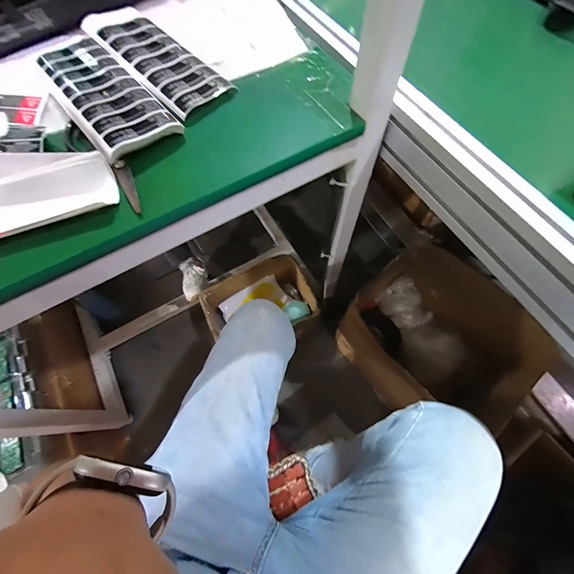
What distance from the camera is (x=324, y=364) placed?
3.415 ft

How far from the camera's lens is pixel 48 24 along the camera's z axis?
40.8cm

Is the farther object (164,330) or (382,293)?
(164,330)

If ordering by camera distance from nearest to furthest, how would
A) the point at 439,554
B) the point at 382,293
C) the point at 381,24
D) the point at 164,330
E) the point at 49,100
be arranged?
the point at 381,24
the point at 439,554
the point at 49,100
the point at 382,293
the point at 164,330

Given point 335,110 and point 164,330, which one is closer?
point 335,110

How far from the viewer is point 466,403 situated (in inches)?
31.99

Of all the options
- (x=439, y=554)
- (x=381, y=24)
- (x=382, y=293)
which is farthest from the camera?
(x=382, y=293)

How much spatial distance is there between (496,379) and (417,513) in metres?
0.596

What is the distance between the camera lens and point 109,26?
399 millimetres

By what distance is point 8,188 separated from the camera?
317 millimetres

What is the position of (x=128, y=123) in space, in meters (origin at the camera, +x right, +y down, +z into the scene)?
(-0.187, -0.192, 0.340)

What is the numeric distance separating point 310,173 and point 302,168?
0.070 feet

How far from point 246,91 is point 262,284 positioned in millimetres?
711

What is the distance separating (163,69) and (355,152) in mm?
278

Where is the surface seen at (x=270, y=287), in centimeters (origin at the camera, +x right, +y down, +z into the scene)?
(-6.0, 0.3, 106.9)

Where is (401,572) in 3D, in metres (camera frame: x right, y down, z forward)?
(0.131, 0.324, 0.328)

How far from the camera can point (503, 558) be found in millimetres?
726

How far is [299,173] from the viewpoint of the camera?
0.379 metres

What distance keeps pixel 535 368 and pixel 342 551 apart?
1.923 feet

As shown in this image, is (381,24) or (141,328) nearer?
(381,24)

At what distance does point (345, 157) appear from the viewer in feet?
1.320

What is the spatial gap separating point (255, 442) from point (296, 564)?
0.143 m

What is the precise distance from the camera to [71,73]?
36.8cm
